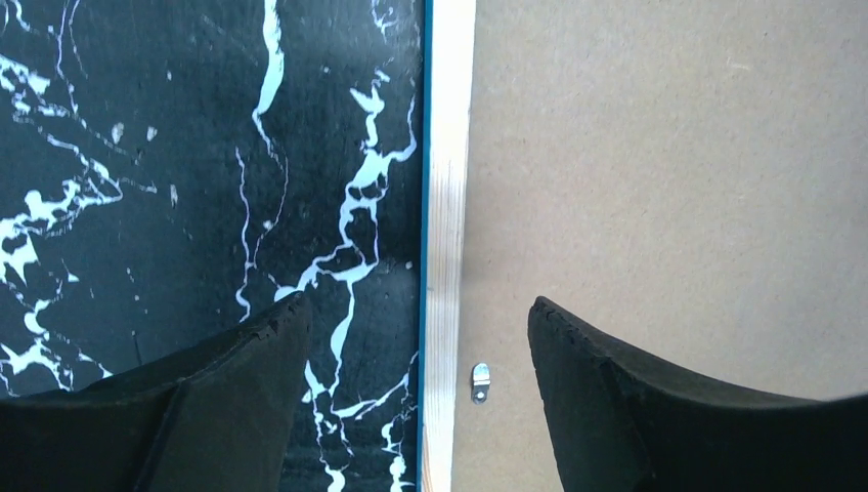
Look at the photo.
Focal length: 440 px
Lining my fingers up with the metal clip @ column 480, row 381 takes a sideways move of 2.9 cm to the right.
Along the tool axis, the metal clip @ column 480, row 381 sits beyond the tool tip by 0.6 cm.
